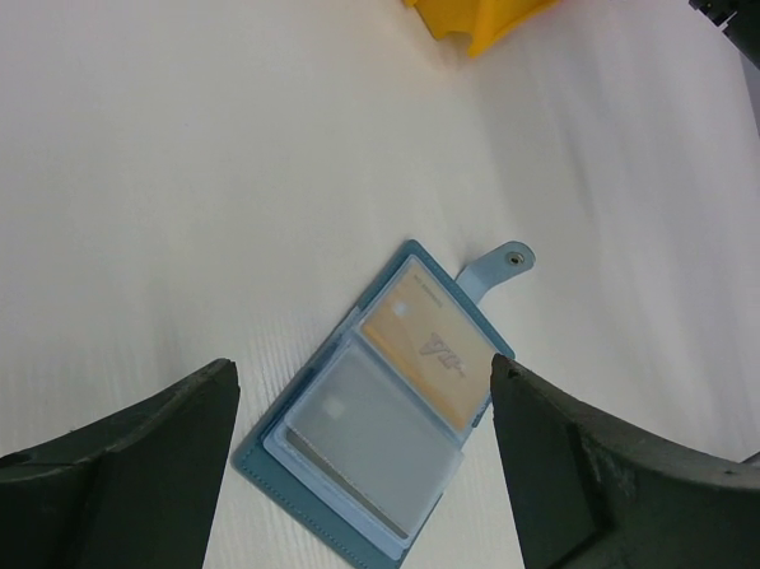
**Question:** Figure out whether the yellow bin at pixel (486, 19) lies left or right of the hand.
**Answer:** Right, I think.

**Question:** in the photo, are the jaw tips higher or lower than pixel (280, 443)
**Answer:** The jaw tips are higher in the photo.

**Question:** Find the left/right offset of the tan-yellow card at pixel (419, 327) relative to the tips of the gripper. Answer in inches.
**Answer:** Best guess: 1.3 inches right.

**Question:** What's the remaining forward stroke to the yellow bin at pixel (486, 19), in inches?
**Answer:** The yellow bin at pixel (486, 19): 9.6 inches.

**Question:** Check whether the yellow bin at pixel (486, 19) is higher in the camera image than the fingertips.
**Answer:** Yes.

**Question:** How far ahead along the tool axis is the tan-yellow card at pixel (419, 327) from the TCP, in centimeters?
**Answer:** I'd say 8.9 centimeters.

